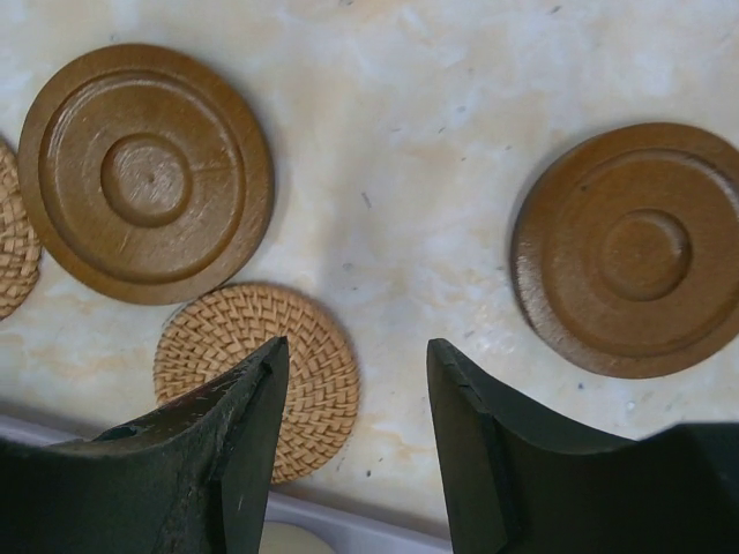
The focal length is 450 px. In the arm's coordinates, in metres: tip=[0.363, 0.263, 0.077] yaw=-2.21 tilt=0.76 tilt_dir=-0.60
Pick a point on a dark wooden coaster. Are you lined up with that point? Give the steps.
Dark wooden coaster: pixel (625, 248)
Where the gripper would land, going straight down: (365, 309)
Gap right in the image ≈ 0.113 m
Gap up in the image ≈ 0.029 m
Image right, in the arm's axes = (cos(yaw), sin(yaw)) = (cos(-2.21), sin(-2.21)) = (-0.597, -0.803)
Image up, in the arm's axes = (-sin(yaw), cos(yaw)) = (0.803, -0.597)
Move = gap right × image right + gap up × image up = 0.113 × (-0.597, -0.803) + 0.029 × (0.803, -0.597) = (-0.044, -0.108) m
Target = tip + move = (0.363, 0.263) + (-0.044, -0.108) = (0.319, 0.155) m
Length of the move = √((-0.044)² + (-0.108)²) = 0.117 m
Lined up (within 0.02 m)? 0.117 ≥ 0.02, so no
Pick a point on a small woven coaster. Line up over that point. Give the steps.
Small woven coaster: pixel (19, 241)
Where the gripper would land, going straight down: (365, 309)
Gap right in the image ≈ -0.158 m
Gap up in the image ≈ 0.030 m
Image right, in the arm's axes = (cos(yaw), sin(yaw)) = (cos(-2.21), sin(-2.21)) = (-0.597, -0.803)
Image up, in the arm's axes = (-sin(yaw), cos(yaw)) = (0.803, -0.597)
Move = gap right × image right + gap up × image up = -0.158 × (-0.597, -0.803) + 0.030 × (0.803, -0.597) = (0.118, 0.109) m
Target = tip + move = (0.363, 0.263) + (0.118, 0.109) = (0.481, 0.372) m
Length of the move = √(0.118² + 0.109²) = 0.161 m
Lined up before the move (within 0.02 m)? 0.161 ≥ 0.02, so no
